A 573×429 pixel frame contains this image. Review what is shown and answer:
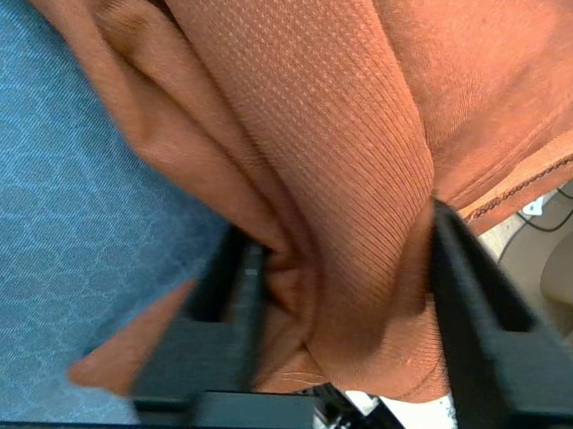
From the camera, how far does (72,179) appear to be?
10.0cm

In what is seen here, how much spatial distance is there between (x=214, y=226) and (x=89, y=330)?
4.4cm

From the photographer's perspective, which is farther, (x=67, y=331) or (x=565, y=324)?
(x=565, y=324)

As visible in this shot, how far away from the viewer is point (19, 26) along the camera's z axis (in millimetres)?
89

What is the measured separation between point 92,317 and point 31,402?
26mm

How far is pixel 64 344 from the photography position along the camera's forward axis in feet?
0.354

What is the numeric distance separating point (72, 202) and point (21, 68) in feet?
0.103

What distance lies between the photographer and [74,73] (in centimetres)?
9.7

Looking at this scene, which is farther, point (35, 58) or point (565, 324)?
point (565, 324)

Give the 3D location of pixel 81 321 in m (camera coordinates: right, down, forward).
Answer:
(-0.055, 0.029, 0.109)

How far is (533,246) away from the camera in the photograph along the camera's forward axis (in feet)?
2.922

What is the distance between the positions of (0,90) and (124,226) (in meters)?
0.040

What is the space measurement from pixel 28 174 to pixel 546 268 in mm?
1077

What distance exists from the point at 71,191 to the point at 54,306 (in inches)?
1.19

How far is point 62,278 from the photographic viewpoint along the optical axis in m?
0.103

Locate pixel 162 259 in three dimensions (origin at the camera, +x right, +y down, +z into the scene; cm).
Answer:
(-3.5, 1.3, 11.6)

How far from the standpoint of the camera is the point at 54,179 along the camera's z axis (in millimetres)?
98

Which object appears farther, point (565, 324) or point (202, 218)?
point (565, 324)

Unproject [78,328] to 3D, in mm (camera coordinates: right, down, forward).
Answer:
(-55, 30, 109)

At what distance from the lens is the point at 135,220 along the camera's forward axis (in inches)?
4.31

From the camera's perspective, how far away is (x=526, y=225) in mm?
880
